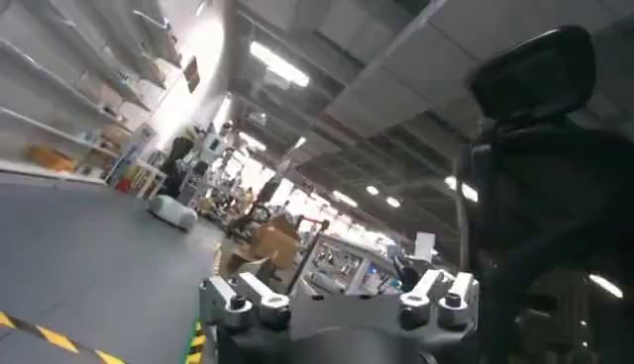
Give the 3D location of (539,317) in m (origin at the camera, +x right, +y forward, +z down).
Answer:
(0.408, 0.606, 0.240)

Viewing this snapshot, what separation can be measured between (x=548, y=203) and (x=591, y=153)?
0.110 meters

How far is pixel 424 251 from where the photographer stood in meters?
2.246

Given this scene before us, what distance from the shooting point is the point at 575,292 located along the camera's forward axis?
0.580 metres

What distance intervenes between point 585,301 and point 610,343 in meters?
0.068

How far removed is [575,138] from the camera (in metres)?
0.590

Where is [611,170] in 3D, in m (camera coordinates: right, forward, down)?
(0.495, 0.553, -0.030)

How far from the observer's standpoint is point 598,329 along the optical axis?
549 millimetres

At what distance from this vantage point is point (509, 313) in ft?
1.965

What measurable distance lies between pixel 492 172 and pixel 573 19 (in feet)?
9.594

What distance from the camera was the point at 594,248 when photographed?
21.81 inches

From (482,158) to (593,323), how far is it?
0.346 m

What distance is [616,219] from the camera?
53.6 cm

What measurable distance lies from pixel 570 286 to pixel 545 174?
0.675 feet

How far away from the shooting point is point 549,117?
63.9cm

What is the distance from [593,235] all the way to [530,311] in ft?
0.576

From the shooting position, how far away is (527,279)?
1.921 feet

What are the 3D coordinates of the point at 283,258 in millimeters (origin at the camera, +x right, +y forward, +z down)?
(-437, 3858, 824)
